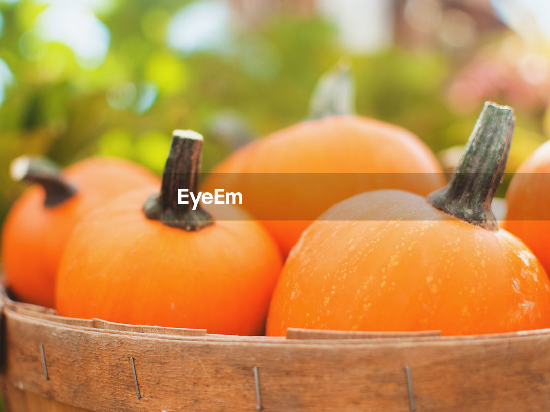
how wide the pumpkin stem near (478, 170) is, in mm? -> 20 mm or so.
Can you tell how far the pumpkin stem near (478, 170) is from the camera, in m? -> Maybe 0.336 m.
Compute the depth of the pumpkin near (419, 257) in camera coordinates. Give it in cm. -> Maybe 31.5 cm.
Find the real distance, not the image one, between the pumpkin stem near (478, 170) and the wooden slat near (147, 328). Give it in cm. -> I get 16.4 cm.
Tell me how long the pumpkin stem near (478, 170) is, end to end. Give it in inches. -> It measures roughly 2.2 in.
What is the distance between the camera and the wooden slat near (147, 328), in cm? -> It's 30.8 cm away.
